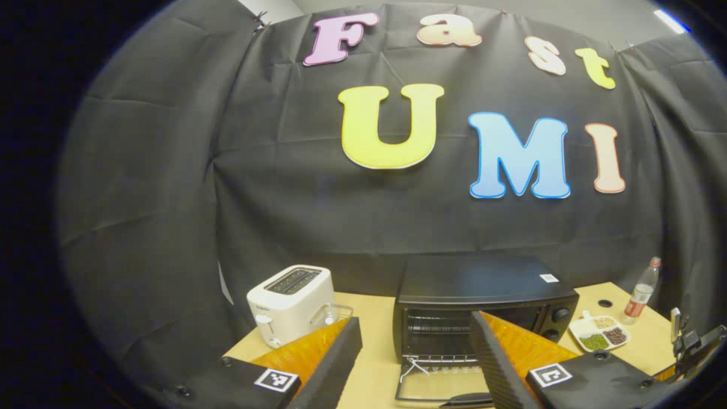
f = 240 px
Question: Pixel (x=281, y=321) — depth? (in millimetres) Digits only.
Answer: 393

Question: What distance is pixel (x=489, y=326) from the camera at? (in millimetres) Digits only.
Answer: 105

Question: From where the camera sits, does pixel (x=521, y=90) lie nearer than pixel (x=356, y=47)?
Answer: Yes

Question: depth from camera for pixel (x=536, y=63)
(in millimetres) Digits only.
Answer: 555

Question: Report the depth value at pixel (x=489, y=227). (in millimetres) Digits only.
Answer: 636

